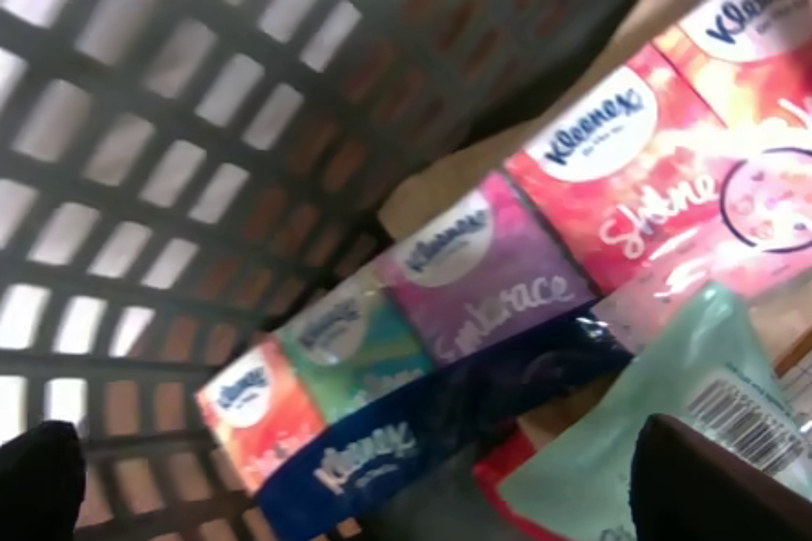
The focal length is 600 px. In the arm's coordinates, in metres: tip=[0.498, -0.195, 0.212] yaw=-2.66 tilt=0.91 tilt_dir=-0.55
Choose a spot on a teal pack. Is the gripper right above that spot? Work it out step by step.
Teal pack: pixel (350, 342)
Where the gripper would land: (528, 439)
Error right in the image ≈ -0.052 m
Error up in the image ≈ 0.032 m
Image right, in the arm's axes = (cos(yaw), sin(yaw)) = (cos(-2.66), sin(-2.66)) = (-0.886, -0.463)
Image up, in the arm's axes = (-sin(yaw), cos(yaw)) = (0.463, -0.886)
Move = error right × image right + error up × image up = -0.052 × (-0.886, -0.463) + 0.032 × (0.463, -0.886) = (0.061, -0.004) m
Goal = tip + move = (0.498, -0.195) + (0.061, -0.004) = (0.559, -0.199) m
Distance to move = √(0.061² + (-0.004)²) = 0.061 m
Lined up (within 0.02 m)? 0.061 ≥ 0.02, so no
